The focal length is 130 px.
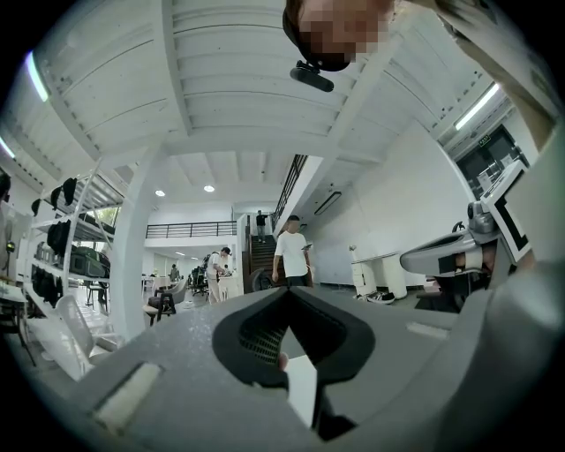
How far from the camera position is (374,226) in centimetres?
255.3

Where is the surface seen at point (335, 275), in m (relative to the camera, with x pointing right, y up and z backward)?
(1.578, -1.686, -3.948)

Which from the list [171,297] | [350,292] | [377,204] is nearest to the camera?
[171,297]

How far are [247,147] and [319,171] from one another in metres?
1.296

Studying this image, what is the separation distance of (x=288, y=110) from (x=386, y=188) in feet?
7.250

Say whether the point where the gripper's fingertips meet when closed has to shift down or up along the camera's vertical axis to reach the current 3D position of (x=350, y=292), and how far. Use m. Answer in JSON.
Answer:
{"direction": "down", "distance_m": 1.637}

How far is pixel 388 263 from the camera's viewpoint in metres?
1.844

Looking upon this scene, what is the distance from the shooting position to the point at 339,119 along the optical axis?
1491mm

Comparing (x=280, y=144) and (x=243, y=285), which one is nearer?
(x=280, y=144)

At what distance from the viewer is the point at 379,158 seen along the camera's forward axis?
2.066 m

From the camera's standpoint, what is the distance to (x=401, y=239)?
1.956 m

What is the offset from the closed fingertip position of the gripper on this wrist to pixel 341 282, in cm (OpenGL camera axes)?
(164.8, -173.2, -356.7)

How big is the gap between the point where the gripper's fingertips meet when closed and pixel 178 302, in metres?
1.741

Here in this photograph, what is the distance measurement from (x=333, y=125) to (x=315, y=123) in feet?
0.889

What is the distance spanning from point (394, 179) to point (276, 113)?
7.420 ft

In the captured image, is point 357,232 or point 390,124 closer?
point 390,124

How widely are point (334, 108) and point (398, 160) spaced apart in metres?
1.503

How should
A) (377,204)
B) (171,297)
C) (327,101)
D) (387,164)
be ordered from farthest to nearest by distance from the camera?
1. (377,204)
2. (387,164)
3. (327,101)
4. (171,297)

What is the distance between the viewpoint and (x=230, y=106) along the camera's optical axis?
1.219 metres

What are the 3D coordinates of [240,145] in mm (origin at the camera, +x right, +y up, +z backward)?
(-583, 996, -1519)

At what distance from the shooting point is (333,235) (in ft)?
13.273

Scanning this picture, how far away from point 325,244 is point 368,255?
187.1 cm

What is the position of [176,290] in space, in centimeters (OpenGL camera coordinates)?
(-125.0, -77.3, -116.7)

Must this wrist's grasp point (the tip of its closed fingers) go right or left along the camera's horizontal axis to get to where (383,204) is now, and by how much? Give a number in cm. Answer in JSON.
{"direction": "right", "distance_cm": 192.5}

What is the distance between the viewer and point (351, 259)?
3267 millimetres

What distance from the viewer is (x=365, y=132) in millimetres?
1724
